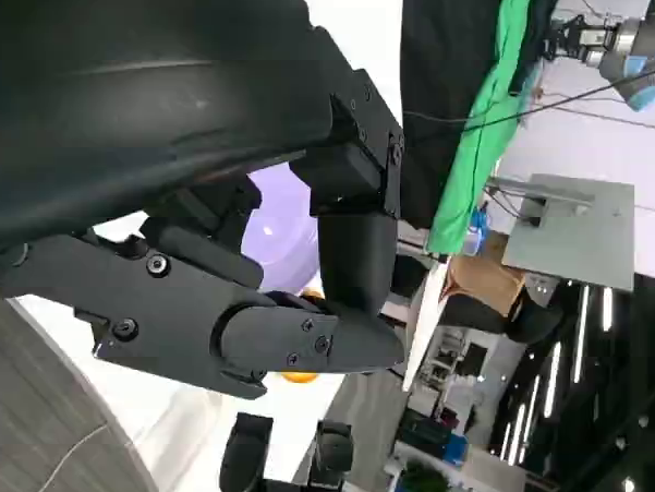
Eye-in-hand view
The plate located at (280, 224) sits 40.6 cm from the camera.
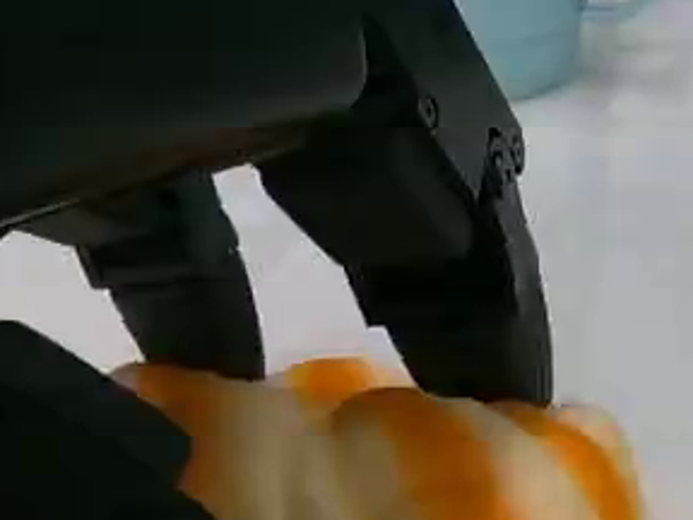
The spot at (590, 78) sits 38.2 cm from the camera.
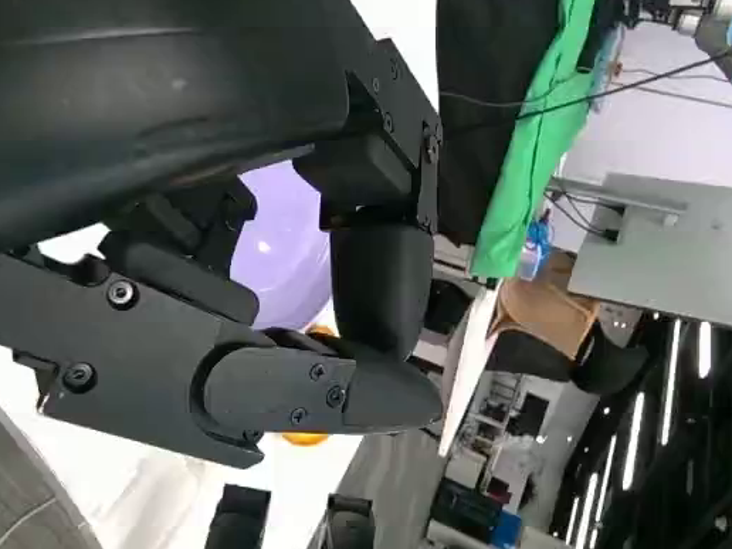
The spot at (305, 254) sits 44.1 cm from the camera.
